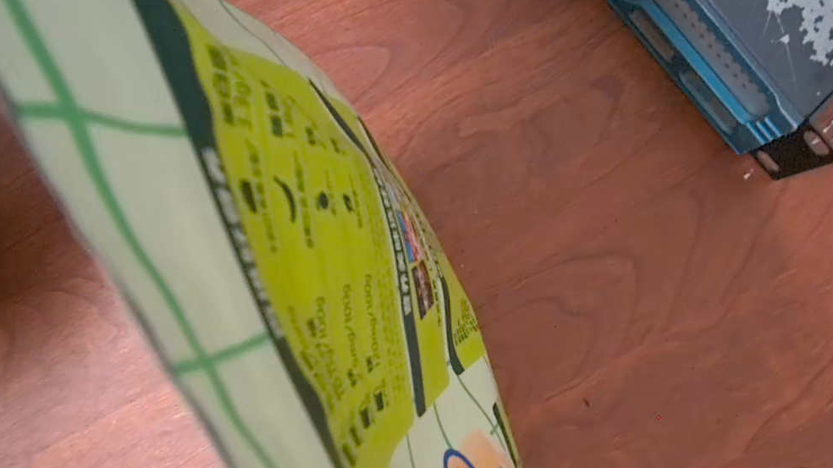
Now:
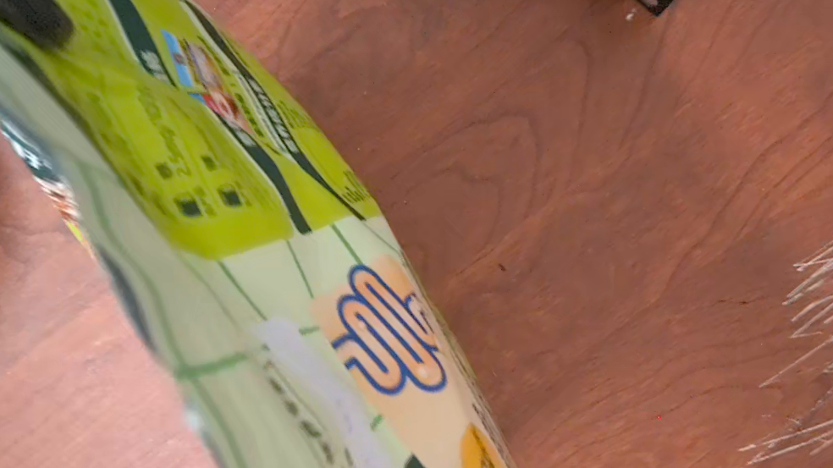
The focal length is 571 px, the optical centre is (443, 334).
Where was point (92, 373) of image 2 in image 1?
[167, 445]
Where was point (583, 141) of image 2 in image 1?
[684, 291]
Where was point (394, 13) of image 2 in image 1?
[517, 139]
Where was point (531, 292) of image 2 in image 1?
[611, 431]
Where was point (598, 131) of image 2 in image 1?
[700, 283]
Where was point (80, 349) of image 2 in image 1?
[159, 419]
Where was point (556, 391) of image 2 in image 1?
out of view
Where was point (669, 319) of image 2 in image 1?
out of view
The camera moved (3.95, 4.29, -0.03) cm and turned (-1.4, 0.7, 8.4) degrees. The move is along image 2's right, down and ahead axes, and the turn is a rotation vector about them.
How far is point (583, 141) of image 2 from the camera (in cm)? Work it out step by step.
In image 1: (684, 291)
Lens distortion: small, but non-square pixels can throw off triangulation
Depth by eye ~ 26.8 cm
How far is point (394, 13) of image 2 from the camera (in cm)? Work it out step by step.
In image 1: (517, 139)
Lens distortion: small, but non-square pixels can throw off triangulation
Depth by eye ~ 26.0 cm
